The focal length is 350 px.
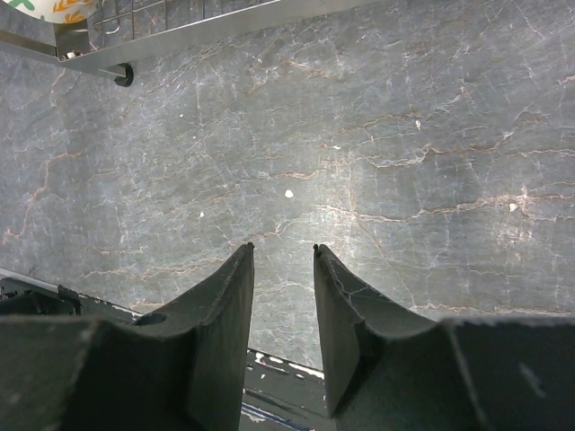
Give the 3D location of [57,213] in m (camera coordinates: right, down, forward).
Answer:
(-0.302, -0.004, 0.457)

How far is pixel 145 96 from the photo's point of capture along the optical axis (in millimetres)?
354

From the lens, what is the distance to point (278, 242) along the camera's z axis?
0.987ft

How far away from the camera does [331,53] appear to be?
0.257 meters

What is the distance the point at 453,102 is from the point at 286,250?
16.6 cm

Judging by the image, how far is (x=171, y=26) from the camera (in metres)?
0.325

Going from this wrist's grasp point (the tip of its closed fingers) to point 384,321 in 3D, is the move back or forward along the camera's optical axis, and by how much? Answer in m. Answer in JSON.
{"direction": "back", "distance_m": 0.076}

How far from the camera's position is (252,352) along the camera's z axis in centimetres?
33.1

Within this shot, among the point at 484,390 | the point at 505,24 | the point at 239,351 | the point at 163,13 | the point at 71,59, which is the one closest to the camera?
the point at 484,390

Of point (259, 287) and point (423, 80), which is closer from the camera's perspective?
point (423, 80)

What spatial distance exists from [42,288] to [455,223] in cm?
54.0

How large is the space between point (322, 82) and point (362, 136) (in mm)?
52

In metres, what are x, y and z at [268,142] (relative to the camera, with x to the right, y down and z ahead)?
(-0.016, -0.062, 0.293)

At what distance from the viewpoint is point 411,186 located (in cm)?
24.3

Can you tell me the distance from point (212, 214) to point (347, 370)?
278 mm

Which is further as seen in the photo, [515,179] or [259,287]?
[259,287]

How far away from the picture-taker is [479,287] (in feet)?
0.759

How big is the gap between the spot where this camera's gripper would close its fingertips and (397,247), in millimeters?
132

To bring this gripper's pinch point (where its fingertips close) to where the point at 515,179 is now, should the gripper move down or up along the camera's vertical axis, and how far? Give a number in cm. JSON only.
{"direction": "up", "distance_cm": 4.0}

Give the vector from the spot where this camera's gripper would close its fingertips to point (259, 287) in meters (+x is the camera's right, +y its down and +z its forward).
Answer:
(-0.024, 0.047, 0.168)

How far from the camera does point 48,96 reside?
0.433 m

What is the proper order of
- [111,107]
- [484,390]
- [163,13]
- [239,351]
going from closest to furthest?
[484,390]
[239,351]
[163,13]
[111,107]

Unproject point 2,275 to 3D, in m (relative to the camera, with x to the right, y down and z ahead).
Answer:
(-0.455, 0.093, 0.554)

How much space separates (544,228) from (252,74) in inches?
9.32

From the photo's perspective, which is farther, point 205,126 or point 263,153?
point 205,126

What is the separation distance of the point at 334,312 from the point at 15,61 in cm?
57.0

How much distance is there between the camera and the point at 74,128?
41.6 centimetres
